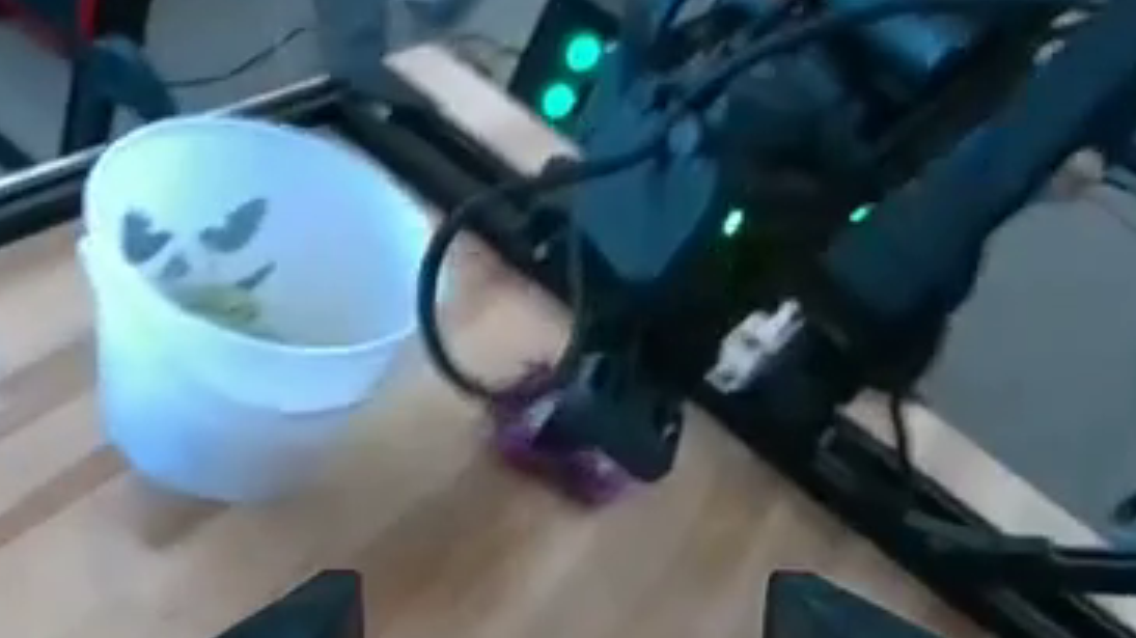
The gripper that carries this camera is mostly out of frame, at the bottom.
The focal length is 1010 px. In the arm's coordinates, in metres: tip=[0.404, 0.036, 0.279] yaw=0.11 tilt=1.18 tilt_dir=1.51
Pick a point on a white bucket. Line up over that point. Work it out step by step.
White bucket: at (247, 300)
Spot straight below the gripper: below the image
Error right in the image ≈ -0.041 m
Error up in the image ≈ 0.341 m
Image right, in the arm's axes = (cos(yaw), sin(yaw)) = (cos(0.11), sin(0.11)) = (0.994, 0.110)
Image up, in the arm's axes = (-sin(yaw), cos(yaw)) = (-0.110, 0.994)
Move = error right · image right + error up · image up = -0.041 · (0.994, 0.110) + 0.341 · (-0.110, 0.994) = (-0.078, 0.334) m
Target = tip + move = (0.404, 0.036) + (-0.078, 0.334) = (0.326, 0.370) m
Distance to move = √((-0.078)² + 0.334²) = 0.343 m
Lined up before moving (within 0.02 m)? 0.343 ≥ 0.02, so no
